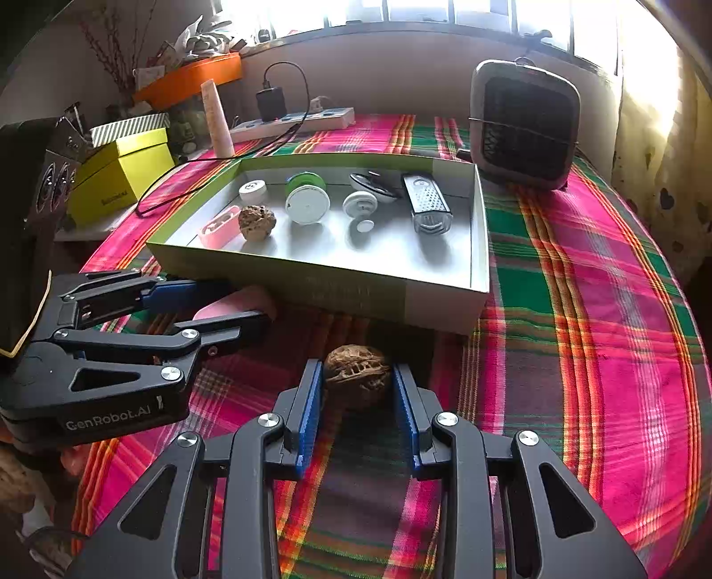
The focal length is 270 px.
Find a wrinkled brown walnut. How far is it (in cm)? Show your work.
Position in the image: (357, 373)
Opposite edges: (357, 345), (357, 408)
Span in the image = 408 - 345 = 63 px
Actual span ≈ 2.7 cm
Depth = focal length * actual span / span in the image = 270 * 2.7 / 63 = 11.6 cm
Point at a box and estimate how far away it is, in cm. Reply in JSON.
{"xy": [401, 258], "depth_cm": 17.5}
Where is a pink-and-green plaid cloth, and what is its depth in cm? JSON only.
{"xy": [584, 350], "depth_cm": 11.7}
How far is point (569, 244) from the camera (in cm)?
17.3
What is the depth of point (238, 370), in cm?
13.6
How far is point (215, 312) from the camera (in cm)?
13.4
